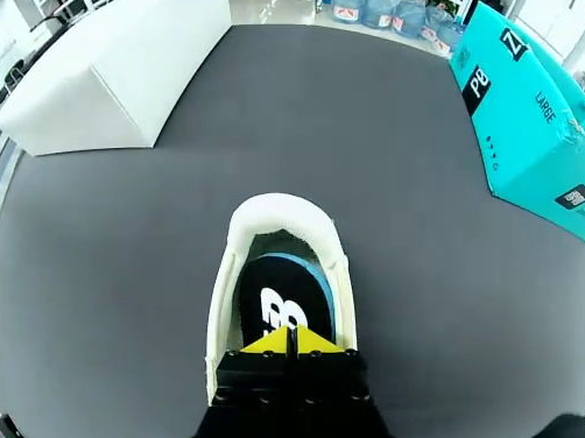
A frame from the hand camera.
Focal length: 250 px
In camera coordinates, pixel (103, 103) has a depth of 16.4 cm.
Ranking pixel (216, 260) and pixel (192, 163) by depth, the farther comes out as pixel (192, 163).
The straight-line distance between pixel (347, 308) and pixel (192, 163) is 20.9 cm.
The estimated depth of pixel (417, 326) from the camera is 18.2 cm.
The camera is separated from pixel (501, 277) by 19.3 cm.
